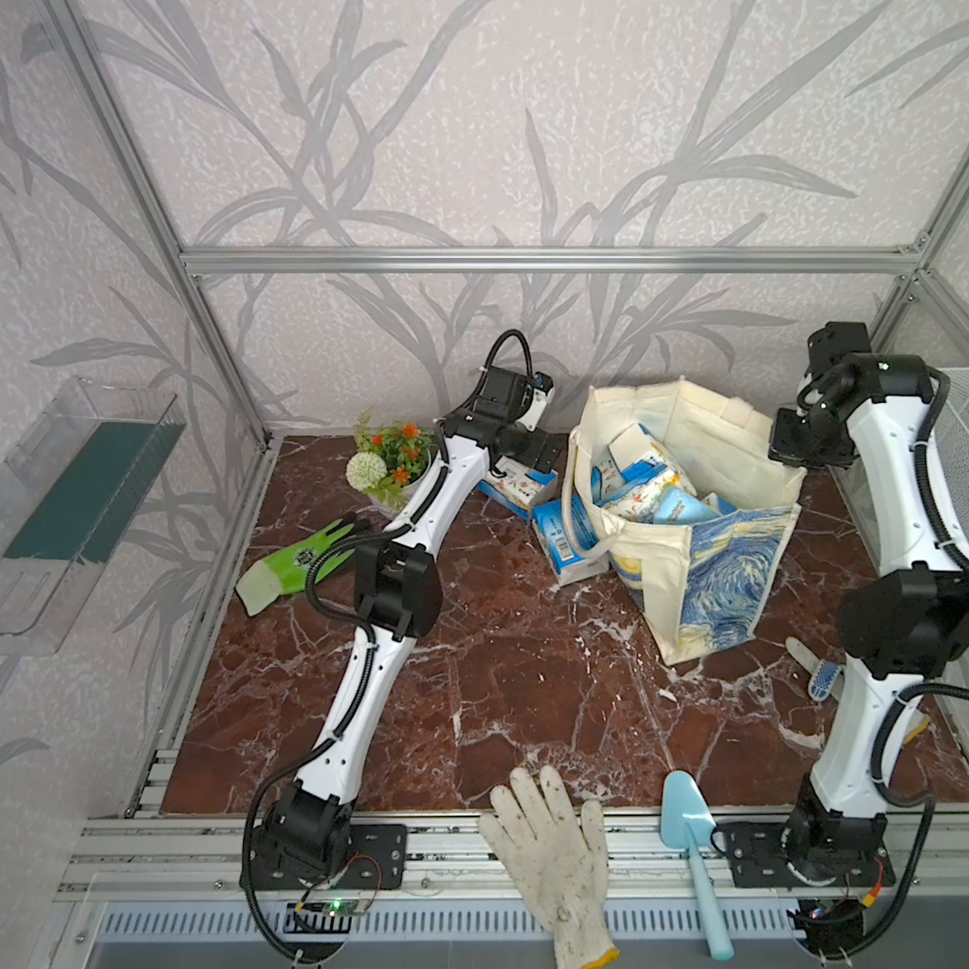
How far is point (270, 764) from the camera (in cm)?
82.8
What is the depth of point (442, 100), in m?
0.807
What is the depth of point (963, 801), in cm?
79.9
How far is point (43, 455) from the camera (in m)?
0.715
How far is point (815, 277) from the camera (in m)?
1.010
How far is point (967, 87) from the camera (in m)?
0.796
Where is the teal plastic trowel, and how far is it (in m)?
(687, 822), 0.772 m
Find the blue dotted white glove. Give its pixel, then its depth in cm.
(812, 664), 90.5 cm
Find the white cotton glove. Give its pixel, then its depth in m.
(559, 861), 0.732 m
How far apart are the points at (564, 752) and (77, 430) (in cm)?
78.1
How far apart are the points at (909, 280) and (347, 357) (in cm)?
98.3
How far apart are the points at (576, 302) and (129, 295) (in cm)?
69.8
